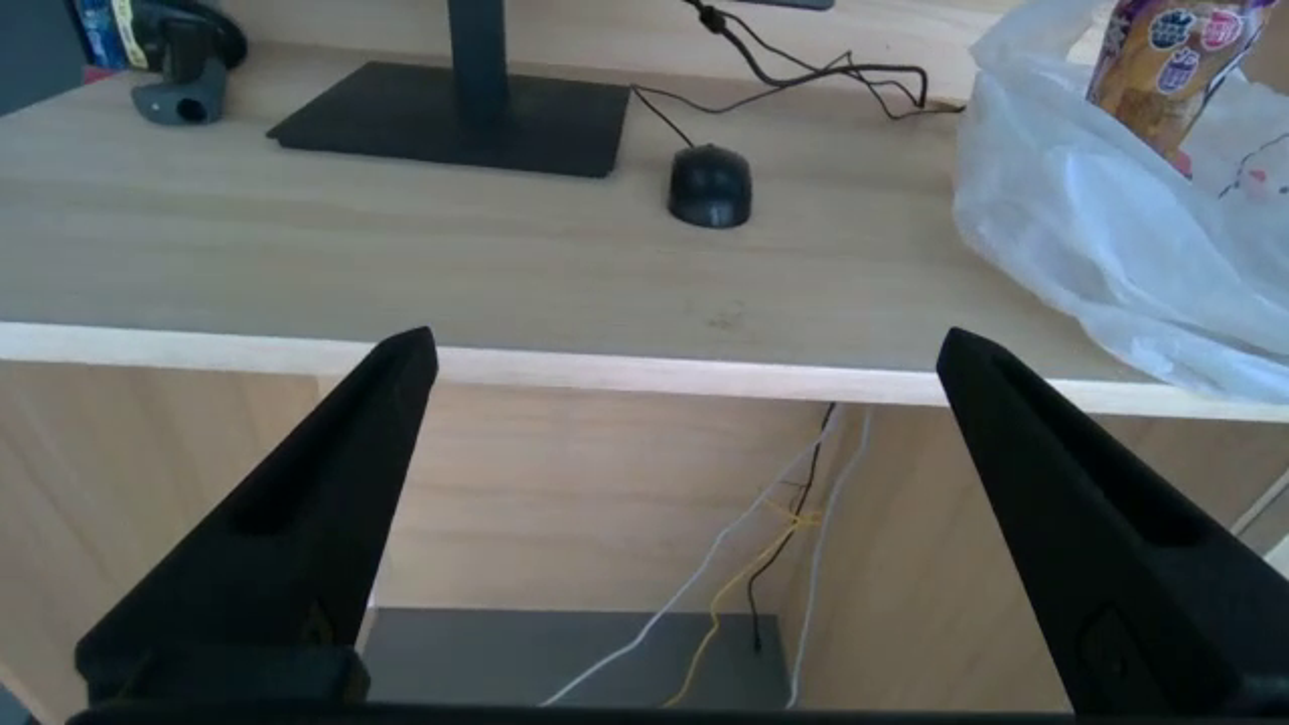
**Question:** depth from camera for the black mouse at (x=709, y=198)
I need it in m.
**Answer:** 0.366

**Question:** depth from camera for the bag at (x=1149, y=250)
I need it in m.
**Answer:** 0.283

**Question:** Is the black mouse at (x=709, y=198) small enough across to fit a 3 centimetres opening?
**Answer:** no

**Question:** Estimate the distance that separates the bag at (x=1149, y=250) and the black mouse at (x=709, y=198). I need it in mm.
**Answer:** 207

